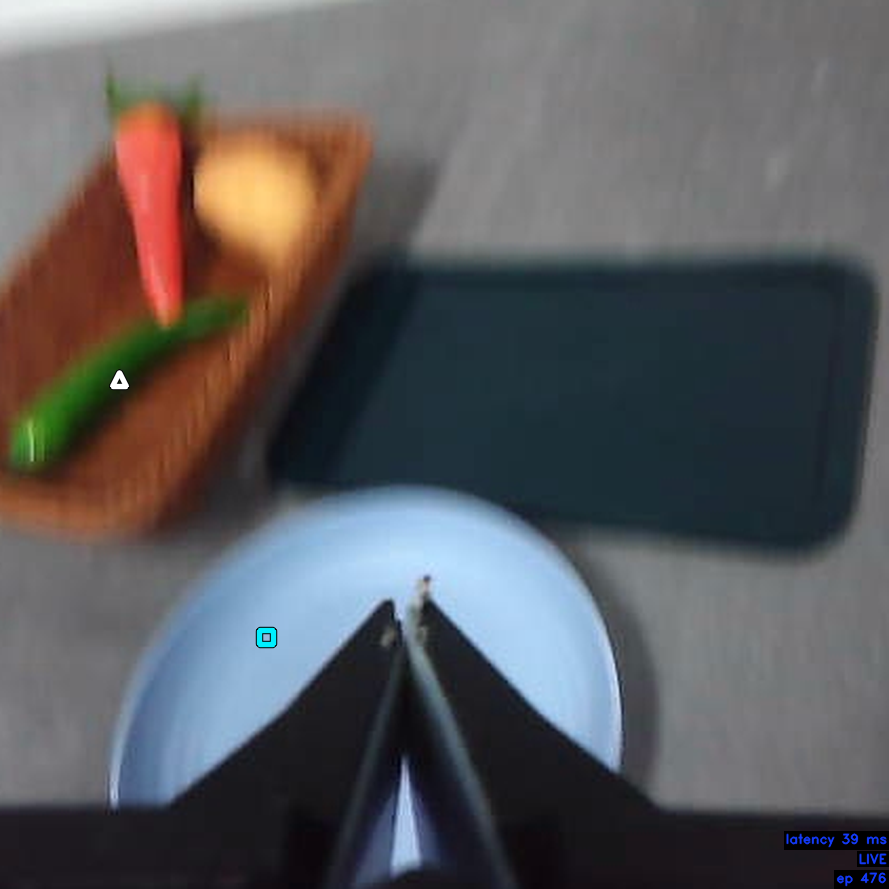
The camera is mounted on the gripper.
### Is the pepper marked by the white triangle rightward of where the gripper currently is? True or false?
False.

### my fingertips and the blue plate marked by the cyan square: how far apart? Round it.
31 centimeters.

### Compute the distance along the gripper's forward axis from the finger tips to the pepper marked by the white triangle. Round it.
39 centimeters.

